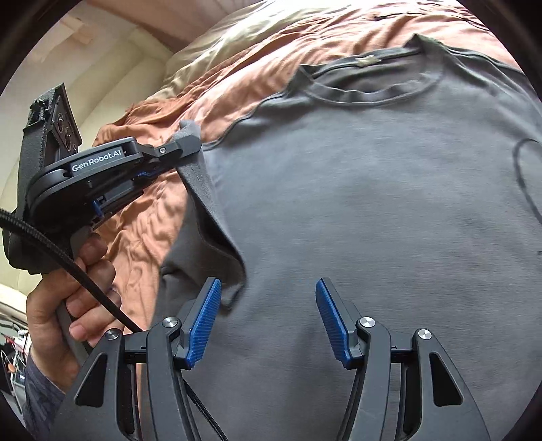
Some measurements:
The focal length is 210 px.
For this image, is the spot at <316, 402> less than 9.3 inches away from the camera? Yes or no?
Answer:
Yes.
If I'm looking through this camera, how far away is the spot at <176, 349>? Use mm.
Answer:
65
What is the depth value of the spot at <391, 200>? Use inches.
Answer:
5.8
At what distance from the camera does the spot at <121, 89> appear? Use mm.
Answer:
761
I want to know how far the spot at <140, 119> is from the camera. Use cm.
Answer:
53.4
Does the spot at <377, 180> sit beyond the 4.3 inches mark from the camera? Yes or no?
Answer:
Yes.
